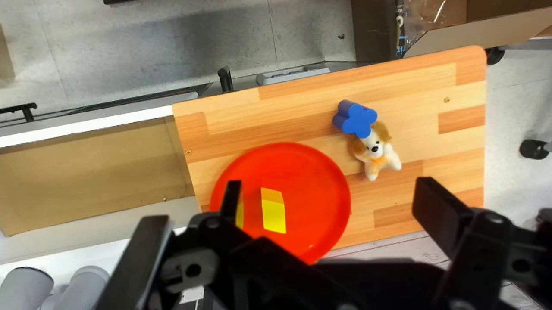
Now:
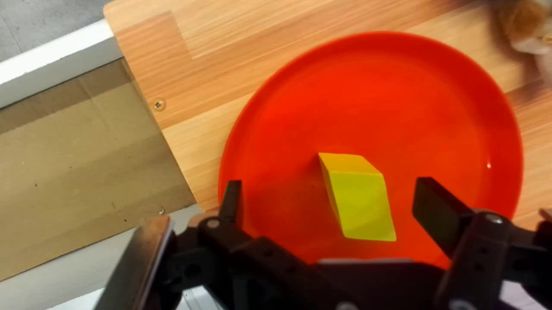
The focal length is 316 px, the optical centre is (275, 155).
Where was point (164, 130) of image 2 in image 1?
[188, 164]
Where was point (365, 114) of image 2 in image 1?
[285, 173]
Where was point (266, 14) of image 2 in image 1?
[247, 121]
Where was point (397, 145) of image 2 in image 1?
[298, 189]
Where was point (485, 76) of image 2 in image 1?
[336, 169]
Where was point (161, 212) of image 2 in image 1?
[164, 199]
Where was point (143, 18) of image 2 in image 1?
[190, 113]
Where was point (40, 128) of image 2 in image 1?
[104, 140]
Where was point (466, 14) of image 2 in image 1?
[337, 137]
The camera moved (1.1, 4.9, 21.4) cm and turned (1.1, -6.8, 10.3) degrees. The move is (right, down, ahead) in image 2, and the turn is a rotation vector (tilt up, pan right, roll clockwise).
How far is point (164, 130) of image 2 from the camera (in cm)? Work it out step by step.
Same point in image 1: (188, 164)
Lens distortion: small
With the camera's turn undone = (188, 164) rotated by (-1.1, 6.8, -10.3) degrees = (230, 181)
Parallax in x = 230 - 164 = 66 px
Pixels from centre = 230 - 275 = -45 px
Depth = (focal length · move right - pixels from centre · move ahead) / parallax = (316 · 1.1 - (-45) · 21.4) / 66 = (347.6 - (-963)) / 66 = 1310.6 / 66 = 19.9 cm
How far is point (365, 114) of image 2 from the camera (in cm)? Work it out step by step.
Same point in image 1: (285, 173)
Lens distortion: small
With the camera's turn undone = (285, 173) rotated by (-1.1, 6.8, -10.3) degrees = (326, 174)
Parallax in y = 174 - 114 = 60 px
Pixels from centre = 174 - 155 = 19 px
Depth = (focal length · move down - pixels from centre · move ahead) / parallax = (316 · 4.9 - 19 · 21.4) / 60 = (1548.4 - 406.6) / 60 = 1141.8 / 60 = 19.0 cm
